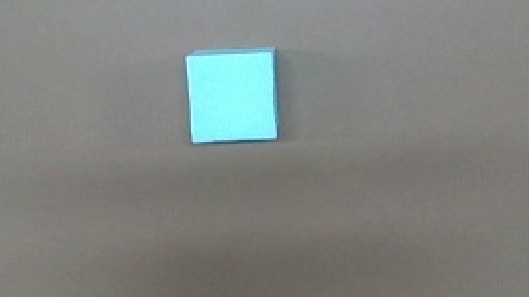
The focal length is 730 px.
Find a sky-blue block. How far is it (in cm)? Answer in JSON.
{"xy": [228, 81], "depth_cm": 49.1}
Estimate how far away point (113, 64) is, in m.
0.543
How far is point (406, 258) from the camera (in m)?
0.564
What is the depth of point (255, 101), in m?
0.493
